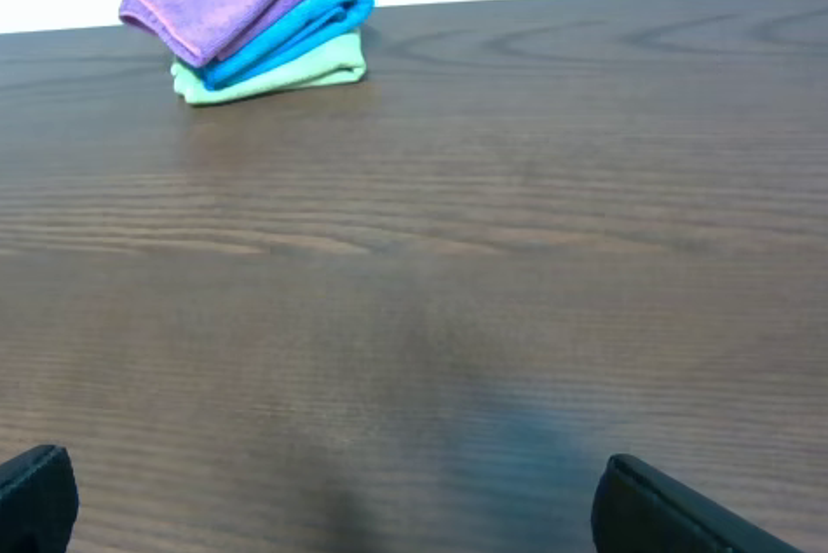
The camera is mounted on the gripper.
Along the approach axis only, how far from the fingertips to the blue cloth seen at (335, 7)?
0.419 m more.
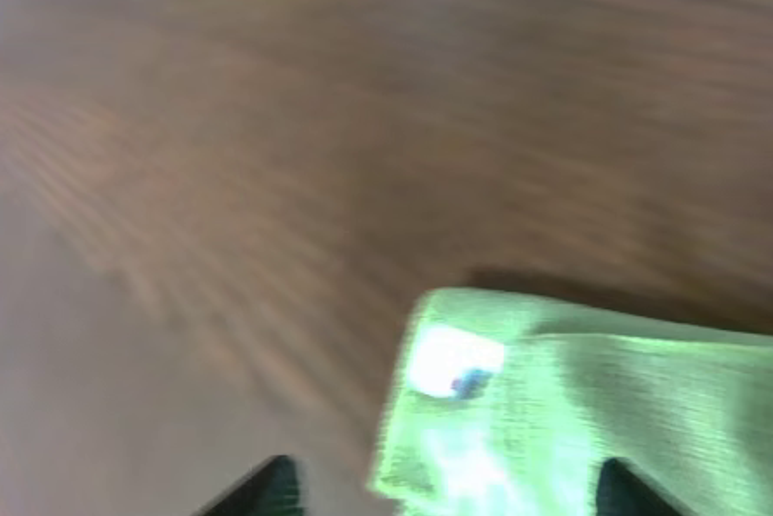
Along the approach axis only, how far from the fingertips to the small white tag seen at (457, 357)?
0.075 m more.
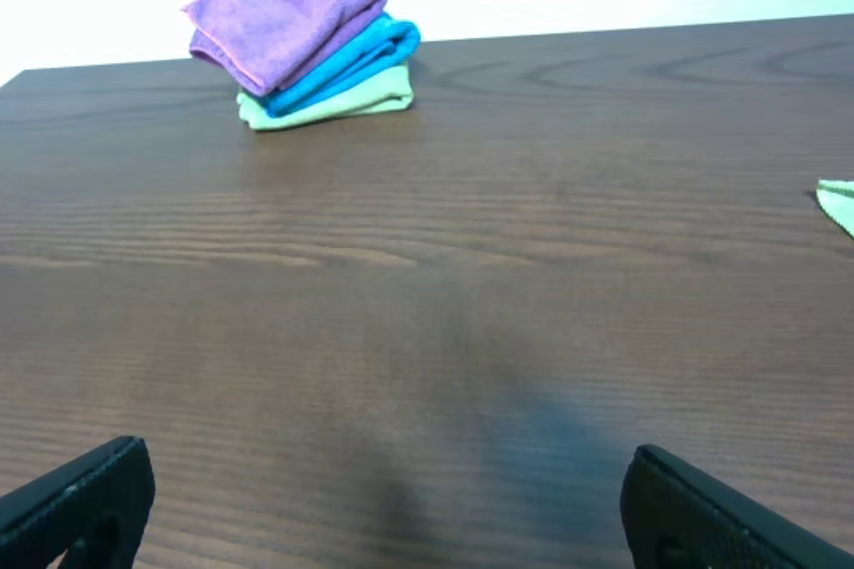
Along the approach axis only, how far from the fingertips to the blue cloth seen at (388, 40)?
0.420 m more.
